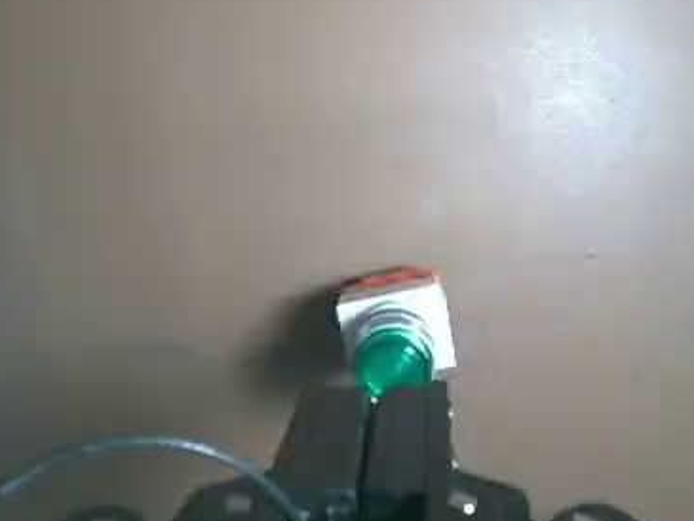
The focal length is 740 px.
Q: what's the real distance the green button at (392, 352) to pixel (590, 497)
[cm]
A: approximately 14.8 centimetres
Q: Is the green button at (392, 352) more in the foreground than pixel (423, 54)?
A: yes
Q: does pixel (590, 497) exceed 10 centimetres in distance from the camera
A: yes
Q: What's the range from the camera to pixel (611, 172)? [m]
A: approximately 0.282 metres
